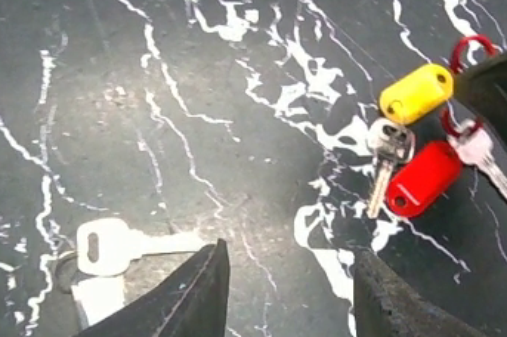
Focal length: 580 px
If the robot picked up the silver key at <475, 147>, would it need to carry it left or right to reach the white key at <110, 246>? left
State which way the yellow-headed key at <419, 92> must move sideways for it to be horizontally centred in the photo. left
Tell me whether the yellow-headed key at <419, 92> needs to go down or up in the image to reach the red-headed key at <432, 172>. down
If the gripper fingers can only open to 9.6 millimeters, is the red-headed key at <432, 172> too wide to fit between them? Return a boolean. true
